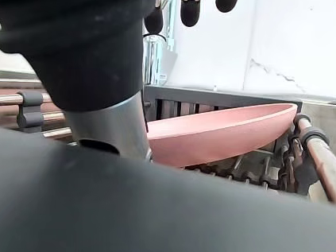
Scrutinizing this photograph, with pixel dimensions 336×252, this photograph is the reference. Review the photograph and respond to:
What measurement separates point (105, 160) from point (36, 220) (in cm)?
1.9

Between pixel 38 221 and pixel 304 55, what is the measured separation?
538 millimetres

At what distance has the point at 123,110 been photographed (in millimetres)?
64

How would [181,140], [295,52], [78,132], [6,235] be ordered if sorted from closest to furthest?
[6,235], [78,132], [181,140], [295,52]

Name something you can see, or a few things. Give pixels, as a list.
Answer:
- plate (224, 132)

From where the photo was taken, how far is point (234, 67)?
52.3 cm

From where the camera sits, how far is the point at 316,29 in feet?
1.54

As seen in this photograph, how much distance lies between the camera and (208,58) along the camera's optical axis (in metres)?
0.55

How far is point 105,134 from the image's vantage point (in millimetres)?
65

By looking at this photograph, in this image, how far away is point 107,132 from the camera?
0.07 metres

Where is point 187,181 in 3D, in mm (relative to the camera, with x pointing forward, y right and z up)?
(51, 4, -12)

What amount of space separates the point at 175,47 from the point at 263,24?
190mm

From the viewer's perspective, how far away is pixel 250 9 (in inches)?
20.64

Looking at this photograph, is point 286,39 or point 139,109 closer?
point 139,109

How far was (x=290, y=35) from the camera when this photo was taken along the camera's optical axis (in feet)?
1.59

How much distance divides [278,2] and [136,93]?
0.56 metres

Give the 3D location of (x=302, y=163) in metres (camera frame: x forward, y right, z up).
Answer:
(0.183, 0.101, -0.029)

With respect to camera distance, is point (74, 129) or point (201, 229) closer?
point (201, 229)
